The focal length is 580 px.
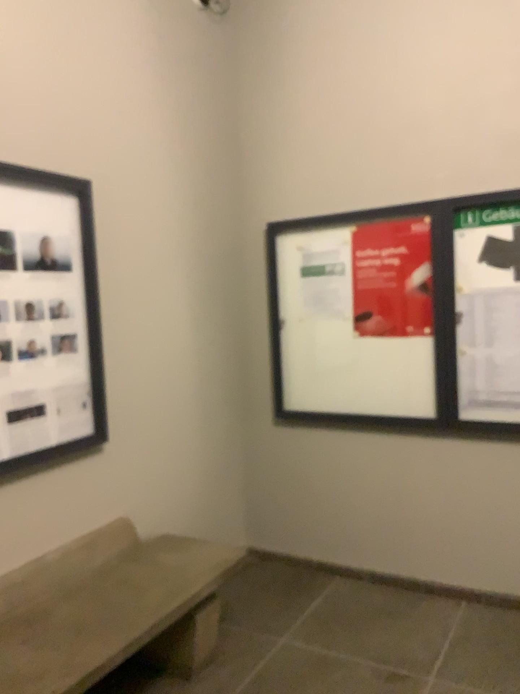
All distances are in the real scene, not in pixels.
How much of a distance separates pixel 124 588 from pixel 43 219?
1479 millimetres

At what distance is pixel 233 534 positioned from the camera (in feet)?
11.6

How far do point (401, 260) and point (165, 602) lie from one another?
6.33 feet

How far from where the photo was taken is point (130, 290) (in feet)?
9.16

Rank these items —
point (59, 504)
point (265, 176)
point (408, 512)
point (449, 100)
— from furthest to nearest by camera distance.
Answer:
point (265, 176) > point (408, 512) > point (449, 100) > point (59, 504)

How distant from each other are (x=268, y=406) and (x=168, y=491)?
2.56 feet

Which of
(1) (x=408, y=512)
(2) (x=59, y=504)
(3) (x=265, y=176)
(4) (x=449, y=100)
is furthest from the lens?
(3) (x=265, y=176)

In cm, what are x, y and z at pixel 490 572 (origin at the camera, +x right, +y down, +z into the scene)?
(114, 114, 287)

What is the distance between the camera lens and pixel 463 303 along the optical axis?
2850mm

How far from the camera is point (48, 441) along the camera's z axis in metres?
2.34

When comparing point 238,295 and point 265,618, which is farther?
point 238,295

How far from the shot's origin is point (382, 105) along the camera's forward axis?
2.98 meters

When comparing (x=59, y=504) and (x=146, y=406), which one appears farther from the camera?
(x=146, y=406)

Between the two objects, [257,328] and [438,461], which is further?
[257,328]

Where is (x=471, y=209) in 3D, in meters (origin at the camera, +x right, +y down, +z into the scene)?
(1.01, -0.62, 2.79)

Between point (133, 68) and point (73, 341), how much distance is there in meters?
1.36

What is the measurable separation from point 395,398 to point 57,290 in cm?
176

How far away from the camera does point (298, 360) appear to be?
3332mm

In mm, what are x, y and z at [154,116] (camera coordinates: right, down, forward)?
(-525, -1117, 2936)

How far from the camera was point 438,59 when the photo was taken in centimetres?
283

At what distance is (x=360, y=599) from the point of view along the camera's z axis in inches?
116

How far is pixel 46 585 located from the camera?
89.0 inches

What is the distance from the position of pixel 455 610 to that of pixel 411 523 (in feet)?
1.45
